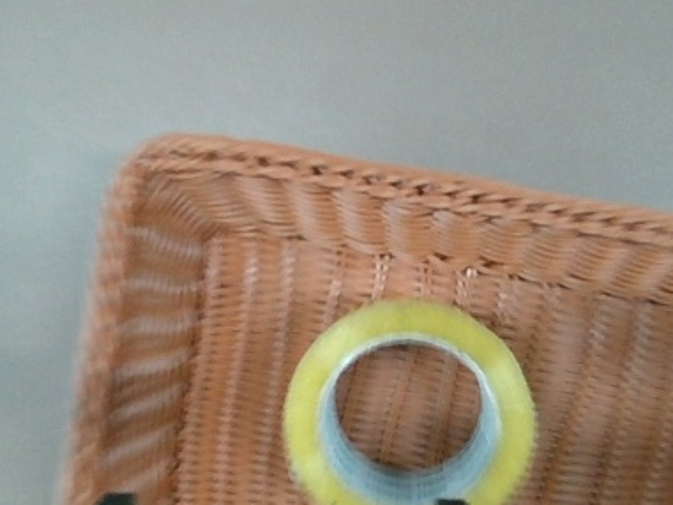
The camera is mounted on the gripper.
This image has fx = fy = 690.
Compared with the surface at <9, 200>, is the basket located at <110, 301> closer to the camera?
Yes

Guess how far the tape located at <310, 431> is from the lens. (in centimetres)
30.7 cm

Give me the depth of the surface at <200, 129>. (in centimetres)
37.5 cm

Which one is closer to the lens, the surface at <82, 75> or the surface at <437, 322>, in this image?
The surface at <437, 322>

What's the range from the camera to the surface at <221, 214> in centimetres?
35.0 cm

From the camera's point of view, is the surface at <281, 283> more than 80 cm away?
No

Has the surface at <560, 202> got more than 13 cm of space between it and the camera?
Yes

